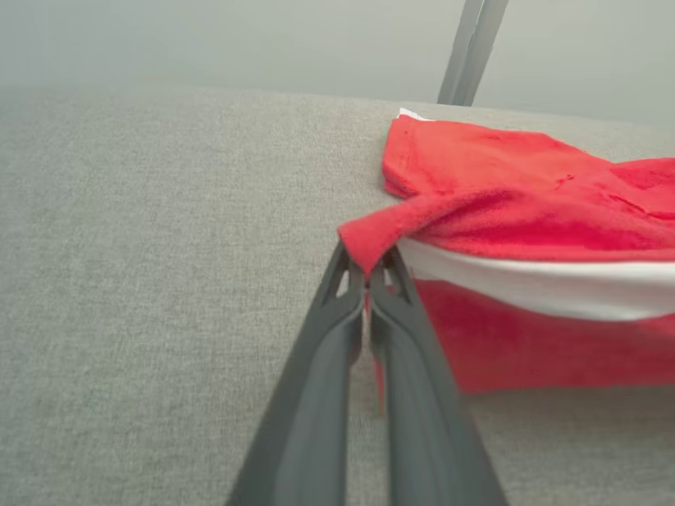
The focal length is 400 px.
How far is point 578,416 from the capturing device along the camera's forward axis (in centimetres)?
18.4

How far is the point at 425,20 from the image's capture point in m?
0.635

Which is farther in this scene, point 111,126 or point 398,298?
point 111,126

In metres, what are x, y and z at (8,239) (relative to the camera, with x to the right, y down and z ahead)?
(-0.180, -0.007, 0.218)

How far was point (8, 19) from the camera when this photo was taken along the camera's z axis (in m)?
0.563

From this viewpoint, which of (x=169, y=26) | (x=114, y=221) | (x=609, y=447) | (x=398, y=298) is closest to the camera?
(x=398, y=298)

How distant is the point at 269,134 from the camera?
32.3 centimetres

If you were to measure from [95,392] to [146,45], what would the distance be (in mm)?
627

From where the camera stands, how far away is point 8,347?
17.6 cm

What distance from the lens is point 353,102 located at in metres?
0.396

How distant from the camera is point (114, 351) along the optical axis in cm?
18.0

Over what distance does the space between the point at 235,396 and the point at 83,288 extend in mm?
98

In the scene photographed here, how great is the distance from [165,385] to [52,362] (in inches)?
1.98

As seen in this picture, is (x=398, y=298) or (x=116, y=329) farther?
(x=116, y=329)

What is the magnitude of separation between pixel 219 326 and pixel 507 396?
0.138 metres

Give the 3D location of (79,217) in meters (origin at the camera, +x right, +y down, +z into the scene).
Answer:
(-0.150, -0.021, 0.233)

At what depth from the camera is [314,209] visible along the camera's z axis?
10.09 inches

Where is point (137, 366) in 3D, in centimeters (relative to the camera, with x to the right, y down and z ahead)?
(-8.6, 4.9, 17.7)

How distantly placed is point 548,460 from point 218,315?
0.524ft

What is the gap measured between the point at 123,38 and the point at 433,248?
702 mm

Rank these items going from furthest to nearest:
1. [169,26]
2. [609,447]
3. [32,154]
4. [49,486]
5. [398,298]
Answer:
[169,26] → [32,154] → [609,447] → [49,486] → [398,298]

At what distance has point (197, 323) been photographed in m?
0.193

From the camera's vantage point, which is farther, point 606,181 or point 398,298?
point 606,181
